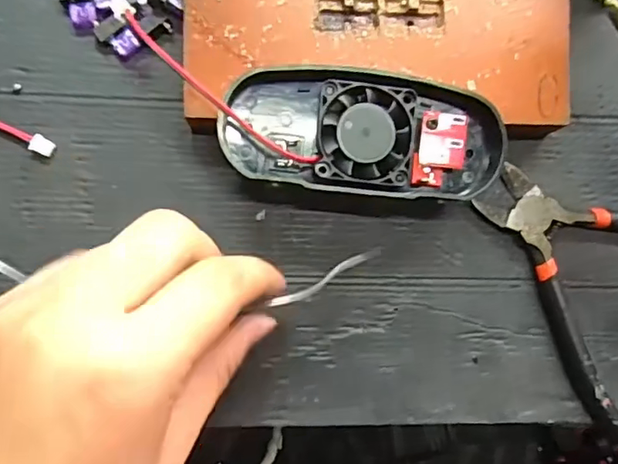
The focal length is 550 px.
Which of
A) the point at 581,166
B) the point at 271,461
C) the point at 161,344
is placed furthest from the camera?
the point at 271,461

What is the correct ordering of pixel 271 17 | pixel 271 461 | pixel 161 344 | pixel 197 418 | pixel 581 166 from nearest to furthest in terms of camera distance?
1. pixel 161 344
2. pixel 197 418
3. pixel 271 17
4. pixel 581 166
5. pixel 271 461

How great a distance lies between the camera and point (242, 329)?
0.685 feet

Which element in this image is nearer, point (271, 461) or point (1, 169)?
point (1, 169)

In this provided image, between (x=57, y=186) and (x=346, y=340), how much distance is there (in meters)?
0.15

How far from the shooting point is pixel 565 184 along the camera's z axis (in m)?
0.26

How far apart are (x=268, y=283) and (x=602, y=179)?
0.575 feet

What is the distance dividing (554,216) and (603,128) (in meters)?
0.05

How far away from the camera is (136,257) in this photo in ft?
0.58

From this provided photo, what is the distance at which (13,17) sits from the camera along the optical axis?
0.835ft

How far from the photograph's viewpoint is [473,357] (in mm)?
256

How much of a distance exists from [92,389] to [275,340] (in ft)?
0.37

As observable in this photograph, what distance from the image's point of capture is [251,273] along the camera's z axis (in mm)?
194

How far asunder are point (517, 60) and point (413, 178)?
0.07 m

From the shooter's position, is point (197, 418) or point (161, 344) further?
point (197, 418)

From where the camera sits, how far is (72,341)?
0.15 m

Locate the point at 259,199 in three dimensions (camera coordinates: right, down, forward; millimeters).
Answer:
(-23, -15, 256)

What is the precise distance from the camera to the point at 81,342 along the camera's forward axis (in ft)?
0.50

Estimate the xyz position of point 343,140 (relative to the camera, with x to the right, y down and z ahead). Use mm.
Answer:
(14, -37, 226)

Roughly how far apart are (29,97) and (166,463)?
17.3cm

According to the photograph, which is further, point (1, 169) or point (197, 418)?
point (1, 169)

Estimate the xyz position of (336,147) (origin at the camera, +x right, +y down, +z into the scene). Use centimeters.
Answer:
(1.1, -3.4, 22.6)

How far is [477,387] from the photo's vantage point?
25.5 cm
